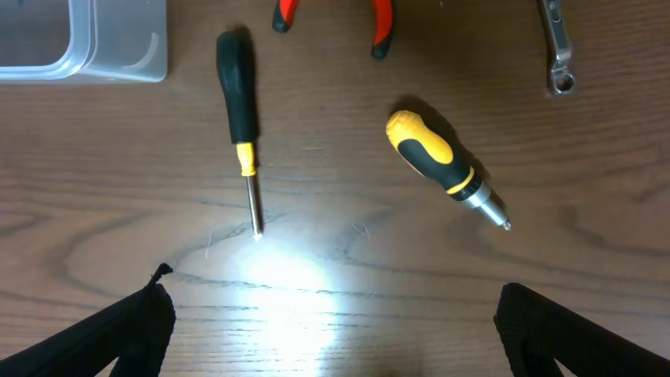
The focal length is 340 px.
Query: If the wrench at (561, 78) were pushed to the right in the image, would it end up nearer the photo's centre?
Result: no
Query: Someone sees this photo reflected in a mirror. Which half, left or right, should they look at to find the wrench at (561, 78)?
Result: left
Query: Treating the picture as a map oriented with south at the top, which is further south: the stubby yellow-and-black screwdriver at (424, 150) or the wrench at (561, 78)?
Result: the wrench
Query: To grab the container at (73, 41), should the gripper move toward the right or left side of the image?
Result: left
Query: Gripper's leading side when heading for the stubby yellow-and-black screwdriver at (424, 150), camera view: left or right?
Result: right
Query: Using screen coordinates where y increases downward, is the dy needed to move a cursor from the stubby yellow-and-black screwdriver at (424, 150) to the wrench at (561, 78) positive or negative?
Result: negative
